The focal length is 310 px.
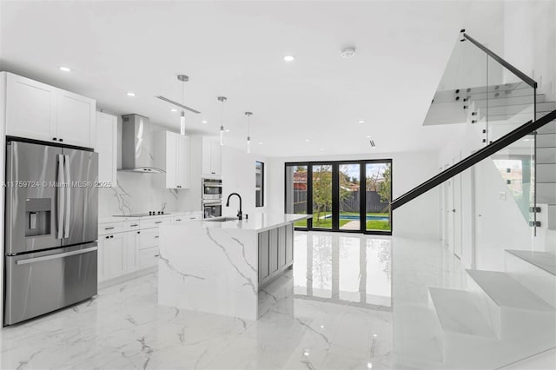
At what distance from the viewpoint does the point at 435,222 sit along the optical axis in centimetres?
795

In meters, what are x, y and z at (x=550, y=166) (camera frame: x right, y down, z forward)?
(1.74, -0.12, 2.00)

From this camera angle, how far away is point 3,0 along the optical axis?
81.5 inches

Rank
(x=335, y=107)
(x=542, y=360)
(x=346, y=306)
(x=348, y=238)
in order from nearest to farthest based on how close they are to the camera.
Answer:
1. (x=542, y=360)
2. (x=346, y=306)
3. (x=335, y=107)
4. (x=348, y=238)

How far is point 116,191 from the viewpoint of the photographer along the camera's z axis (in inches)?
193

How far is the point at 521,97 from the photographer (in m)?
2.88

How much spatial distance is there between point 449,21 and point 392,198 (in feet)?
24.7

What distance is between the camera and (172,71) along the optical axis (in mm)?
3184

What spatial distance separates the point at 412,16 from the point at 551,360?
2.23 metres

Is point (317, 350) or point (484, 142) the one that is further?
point (484, 142)

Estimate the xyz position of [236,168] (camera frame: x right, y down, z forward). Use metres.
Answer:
(-1.12, -0.44, 8.52)

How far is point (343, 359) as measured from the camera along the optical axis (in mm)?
2346

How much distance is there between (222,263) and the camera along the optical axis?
130 inches

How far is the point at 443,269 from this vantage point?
5199 mm

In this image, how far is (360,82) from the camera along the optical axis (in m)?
3.45

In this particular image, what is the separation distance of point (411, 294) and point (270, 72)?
10.5 ft

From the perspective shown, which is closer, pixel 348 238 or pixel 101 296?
pixel 101 296

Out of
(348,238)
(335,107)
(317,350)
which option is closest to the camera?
(317,350)

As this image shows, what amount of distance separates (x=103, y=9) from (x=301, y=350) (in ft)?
9.50

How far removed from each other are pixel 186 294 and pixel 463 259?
16.0 ft

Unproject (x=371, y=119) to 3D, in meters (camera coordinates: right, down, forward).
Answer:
(1.52, -1.07, 5.11)

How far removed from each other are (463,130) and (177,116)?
499 centimetres
